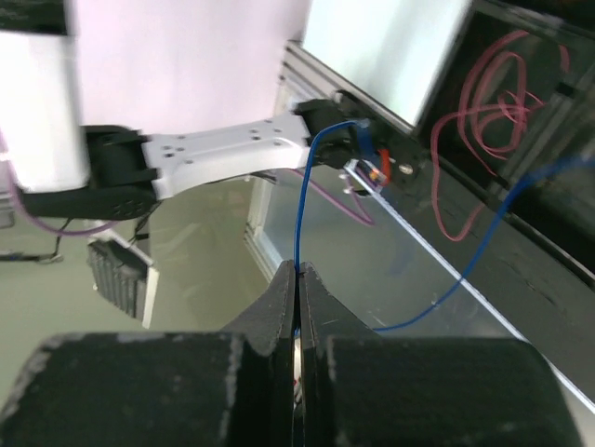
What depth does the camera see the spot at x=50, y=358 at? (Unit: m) 0.033 m.
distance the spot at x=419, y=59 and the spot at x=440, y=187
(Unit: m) 0.174 m.
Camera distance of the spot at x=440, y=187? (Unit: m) 0.482 m.
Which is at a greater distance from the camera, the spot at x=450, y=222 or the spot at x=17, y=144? The spot at x=450, y=222.
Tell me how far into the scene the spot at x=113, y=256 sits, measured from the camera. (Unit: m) 0.698 m.
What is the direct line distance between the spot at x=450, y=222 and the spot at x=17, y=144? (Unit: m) 0.470 m.
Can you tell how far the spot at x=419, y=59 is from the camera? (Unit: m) 0.482 m.
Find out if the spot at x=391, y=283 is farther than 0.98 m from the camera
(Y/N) N.
